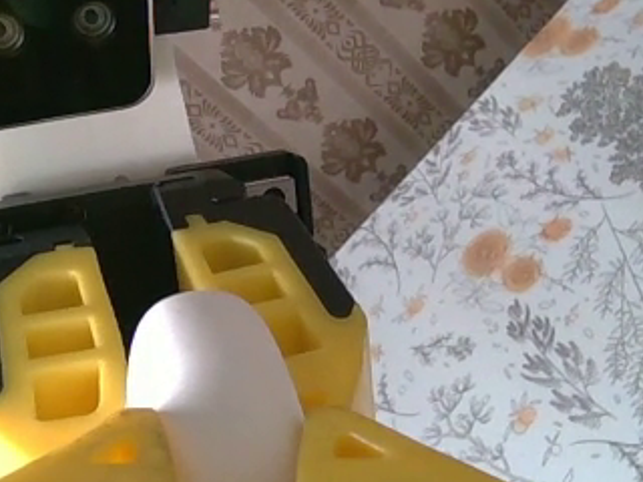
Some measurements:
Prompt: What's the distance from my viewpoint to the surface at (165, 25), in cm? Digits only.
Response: 16.6

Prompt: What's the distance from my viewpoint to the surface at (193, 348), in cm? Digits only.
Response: 9.7

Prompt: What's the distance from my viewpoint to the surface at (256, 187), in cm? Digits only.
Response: 19.1

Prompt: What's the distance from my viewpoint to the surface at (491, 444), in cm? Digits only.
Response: 50.6

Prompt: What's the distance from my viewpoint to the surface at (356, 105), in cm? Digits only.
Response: 75.9

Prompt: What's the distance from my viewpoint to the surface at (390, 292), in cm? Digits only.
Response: 64.8

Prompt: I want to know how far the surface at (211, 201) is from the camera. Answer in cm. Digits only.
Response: 16.1

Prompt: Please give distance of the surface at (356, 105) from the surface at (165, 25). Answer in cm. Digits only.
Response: 60.3

